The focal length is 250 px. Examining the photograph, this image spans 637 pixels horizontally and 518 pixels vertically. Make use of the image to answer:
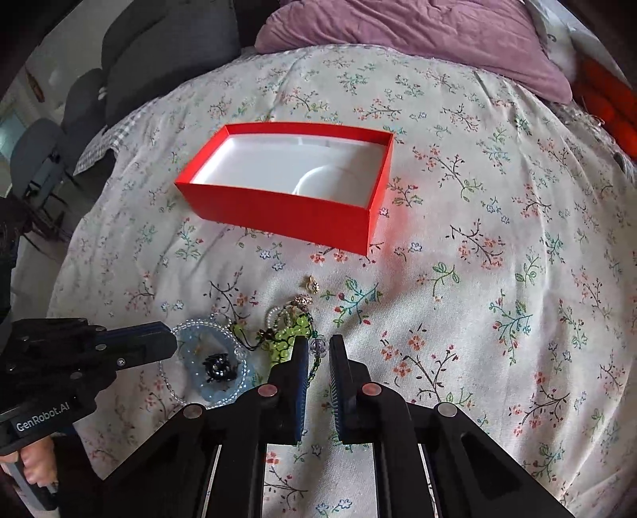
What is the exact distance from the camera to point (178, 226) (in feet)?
0.748

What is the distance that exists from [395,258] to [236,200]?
0.436 ft

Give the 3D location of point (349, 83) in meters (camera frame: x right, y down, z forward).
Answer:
(0.043, -0.281, 0.265)

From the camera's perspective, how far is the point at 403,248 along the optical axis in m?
0.185

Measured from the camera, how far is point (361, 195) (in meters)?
0.174

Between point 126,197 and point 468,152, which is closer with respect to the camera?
point 468,152

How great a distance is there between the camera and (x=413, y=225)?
0.632 feet

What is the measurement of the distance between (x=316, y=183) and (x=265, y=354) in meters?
0.137

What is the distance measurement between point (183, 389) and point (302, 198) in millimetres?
174

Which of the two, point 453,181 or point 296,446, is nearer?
point 296,446

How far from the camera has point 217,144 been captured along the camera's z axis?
0.704ft

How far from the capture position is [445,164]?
20.9cm

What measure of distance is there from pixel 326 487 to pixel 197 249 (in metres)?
0.230

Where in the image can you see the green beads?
(291, 339)

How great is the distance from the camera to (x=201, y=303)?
0.193m

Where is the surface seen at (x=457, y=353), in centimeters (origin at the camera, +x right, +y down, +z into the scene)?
(9.5, 5.0, 14.5)

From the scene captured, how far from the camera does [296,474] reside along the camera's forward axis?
0.426ft
